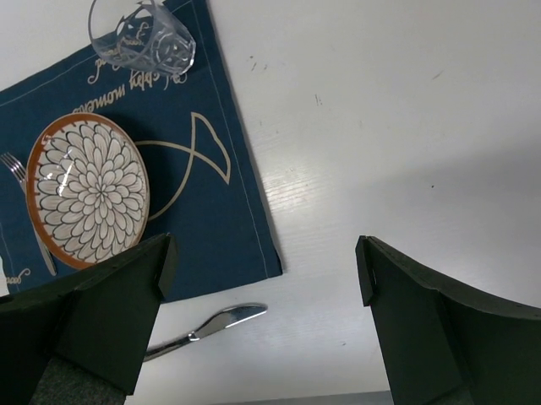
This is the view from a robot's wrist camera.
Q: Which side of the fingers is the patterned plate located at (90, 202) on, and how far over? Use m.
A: 0.260 metres left.
